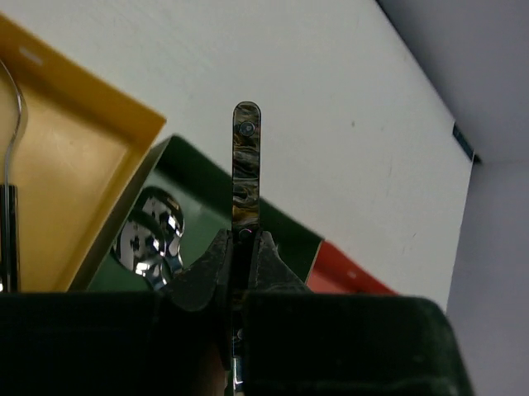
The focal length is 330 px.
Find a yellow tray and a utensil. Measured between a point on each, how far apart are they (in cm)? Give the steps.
Yellow tray: at (87, 139), depth ≈ 26.5 cm
Utensil: at (138, 247), depth ≈ 27.7 cm
Difference in the image plane ≈ 9.8 cm
Depth difference = 27.7 − 26.5 = 1.2 cm
Total distance = √(difference in the image plane² + depth difference²) = √(9.8² + 1.2²) = 9.9 cm
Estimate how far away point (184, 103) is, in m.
0.319
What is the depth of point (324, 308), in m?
0.033
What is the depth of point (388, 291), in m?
0.411
